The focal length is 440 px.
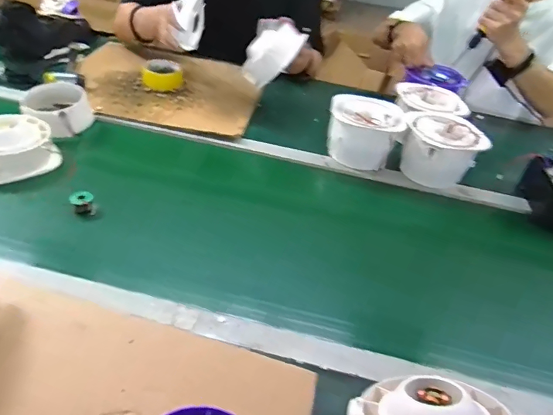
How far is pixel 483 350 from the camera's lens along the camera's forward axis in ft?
2.149

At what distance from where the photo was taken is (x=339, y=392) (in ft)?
1.575

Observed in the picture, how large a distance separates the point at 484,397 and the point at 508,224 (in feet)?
1.365

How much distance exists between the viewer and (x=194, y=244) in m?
0.938

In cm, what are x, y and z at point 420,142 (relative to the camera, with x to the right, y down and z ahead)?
(26.3, -11.9, 81.9)

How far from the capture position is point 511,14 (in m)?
0.945

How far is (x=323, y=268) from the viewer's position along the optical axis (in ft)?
2.939

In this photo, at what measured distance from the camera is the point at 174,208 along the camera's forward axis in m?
0.932

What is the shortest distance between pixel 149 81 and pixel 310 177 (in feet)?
1.458

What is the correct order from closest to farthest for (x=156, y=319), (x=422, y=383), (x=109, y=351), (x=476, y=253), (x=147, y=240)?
(x=422, y=383)
(x=109, y=351)
(x=156, y=319)
(x=476, y=253)
(x=147, y=240)

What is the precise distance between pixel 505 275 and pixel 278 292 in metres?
0.418

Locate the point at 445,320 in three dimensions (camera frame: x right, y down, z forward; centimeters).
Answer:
(27.3, 18.3, 72.4)

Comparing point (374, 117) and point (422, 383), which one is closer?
point (422, 383)

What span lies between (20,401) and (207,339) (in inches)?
7.73

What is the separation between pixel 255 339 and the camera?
0.527m

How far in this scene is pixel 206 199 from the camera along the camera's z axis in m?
0.946

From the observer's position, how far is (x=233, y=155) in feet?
3.078

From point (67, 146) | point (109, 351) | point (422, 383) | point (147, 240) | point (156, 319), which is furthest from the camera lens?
point (147, 240)

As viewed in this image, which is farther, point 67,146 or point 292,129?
point 292,129

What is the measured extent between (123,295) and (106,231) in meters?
0.388

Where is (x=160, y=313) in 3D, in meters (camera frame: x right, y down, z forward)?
(-0.142, 0.129, 0.527)

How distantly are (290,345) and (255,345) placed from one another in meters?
0.043

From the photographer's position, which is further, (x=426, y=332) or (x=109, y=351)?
(x=426, y=332)
